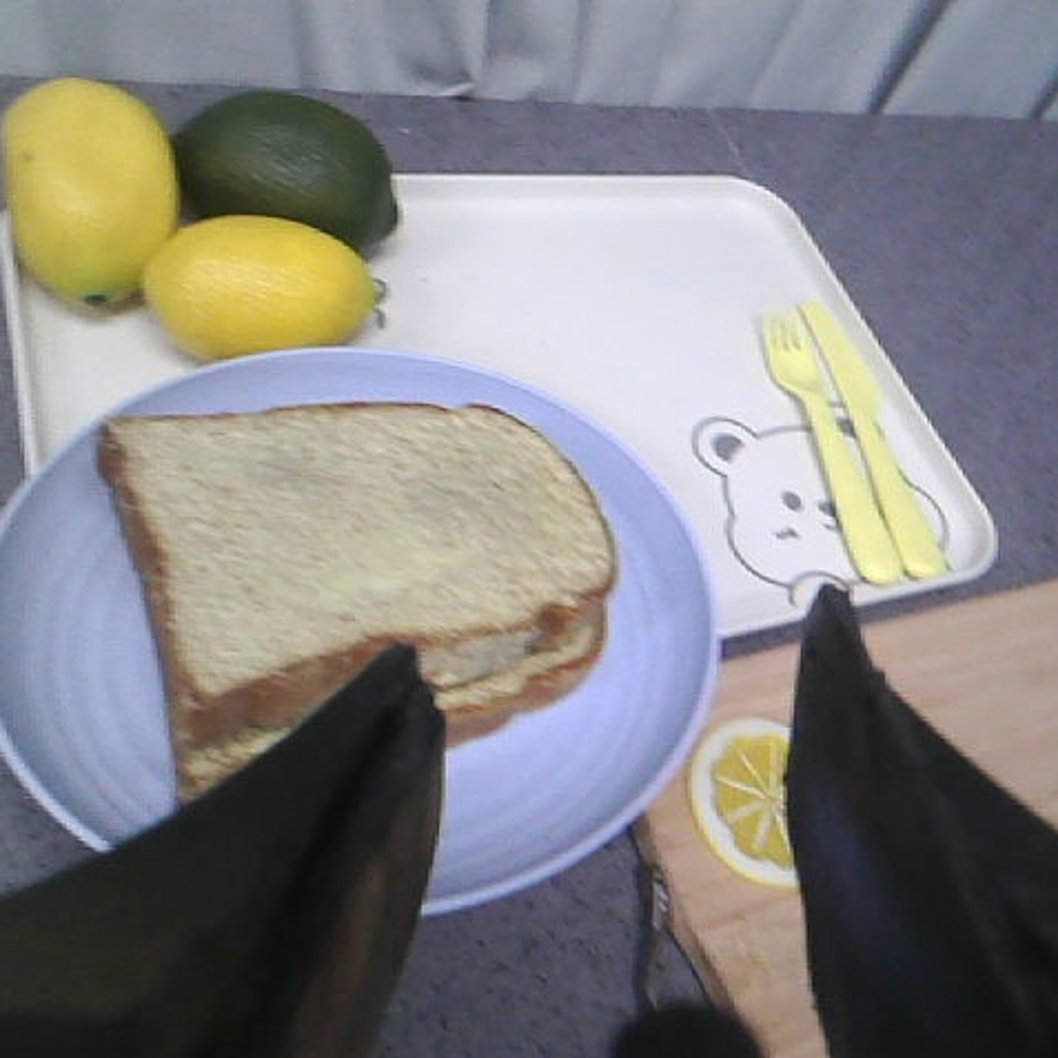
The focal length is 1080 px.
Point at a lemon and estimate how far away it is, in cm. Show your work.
Location: (242, 282)
Endpoints: (147, 298), (367, 268)
Size in pixels = √((367 - 147)² + (298 - 268)²) = 222 px
True size ≈ 7.8 cm
Distance from the camera = focal length · true size / size in pixels = 1080 · 7.8 / 222 = 37.9 cm
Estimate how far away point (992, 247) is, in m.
0.671
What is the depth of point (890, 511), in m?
0.486
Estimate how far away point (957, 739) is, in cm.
41.3
